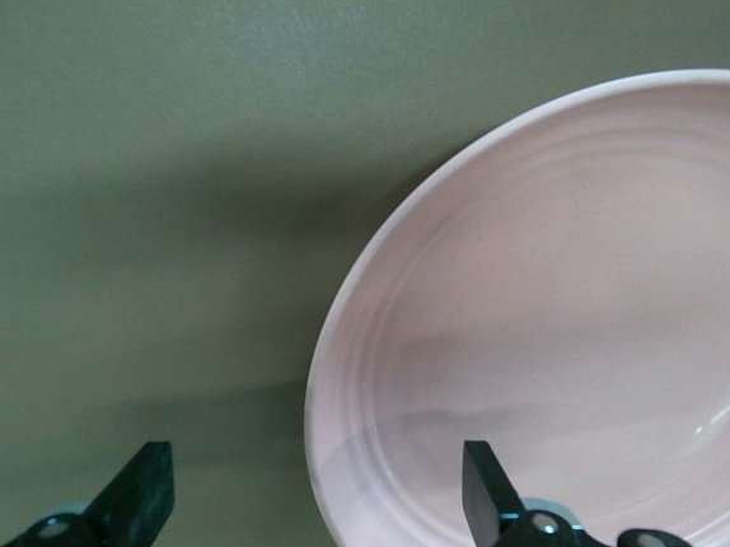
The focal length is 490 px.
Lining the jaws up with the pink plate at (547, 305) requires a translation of 3 in to the right and 2 in up.
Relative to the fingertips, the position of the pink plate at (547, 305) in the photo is higher.
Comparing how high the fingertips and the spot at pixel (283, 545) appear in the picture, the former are higher.
